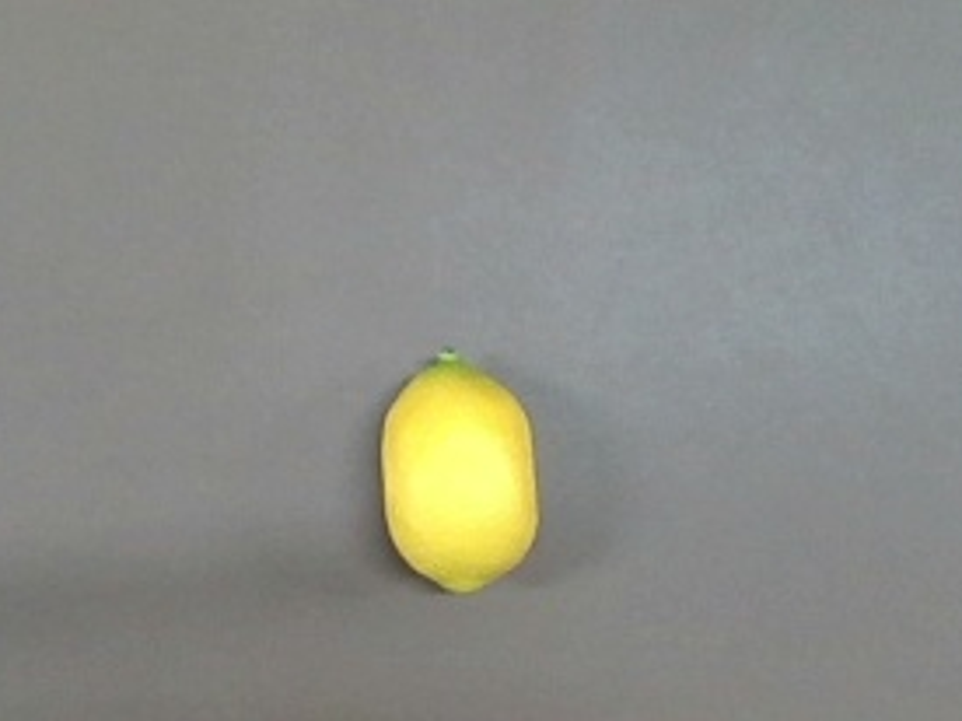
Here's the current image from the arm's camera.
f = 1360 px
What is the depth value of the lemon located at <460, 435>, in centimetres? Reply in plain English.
The depth of the lemon located at <460, 435> is 49.4 cm.
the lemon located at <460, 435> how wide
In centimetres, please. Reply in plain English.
The real width of the lemon located at <460, 435> is roughly 5.6 cm.
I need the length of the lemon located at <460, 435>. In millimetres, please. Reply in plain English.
At its longest, the lemon located at <460, 435> measures roughly 91 mm.
